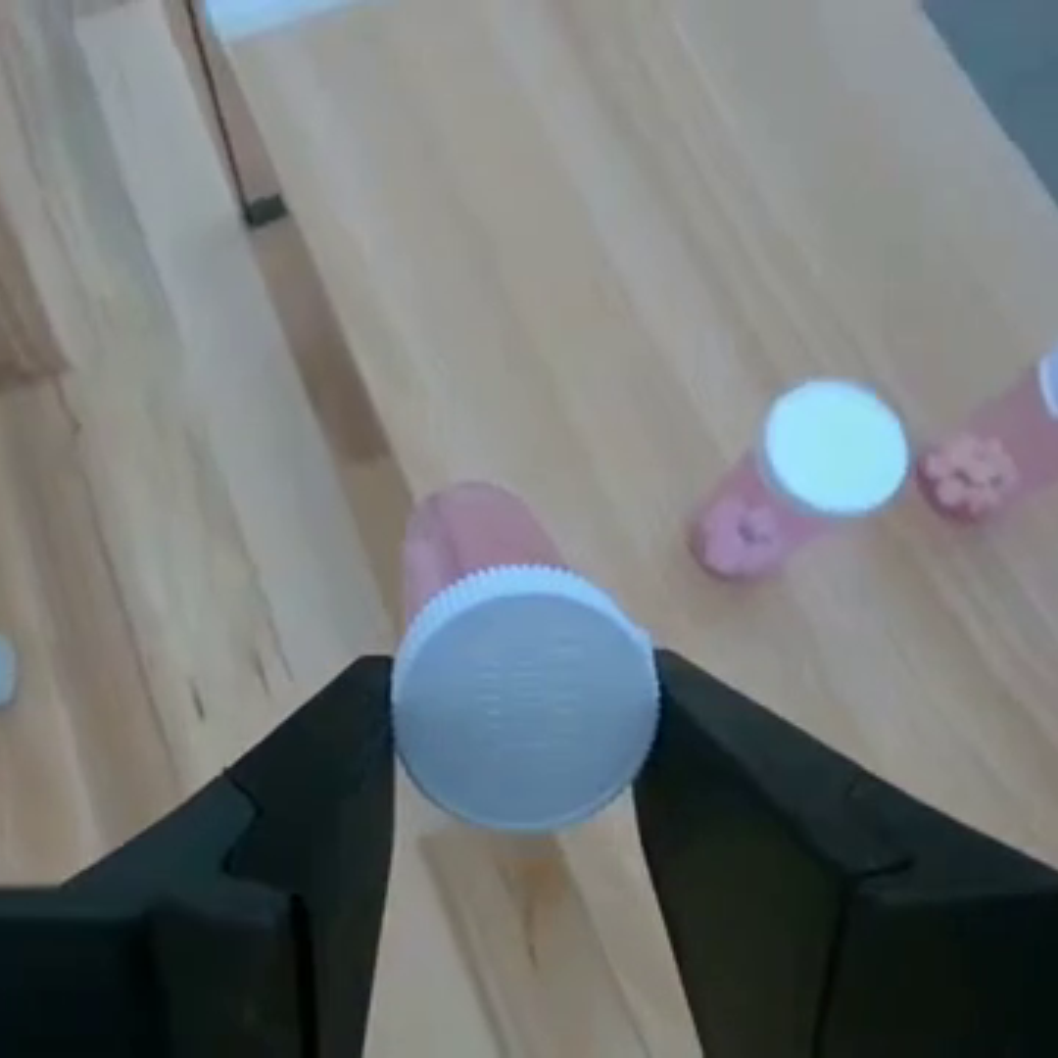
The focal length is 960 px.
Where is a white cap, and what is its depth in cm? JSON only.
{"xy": [527, 686], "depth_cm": 9.3}
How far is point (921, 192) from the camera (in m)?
0.262
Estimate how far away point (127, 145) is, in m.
0.441
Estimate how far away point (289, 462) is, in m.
0.397
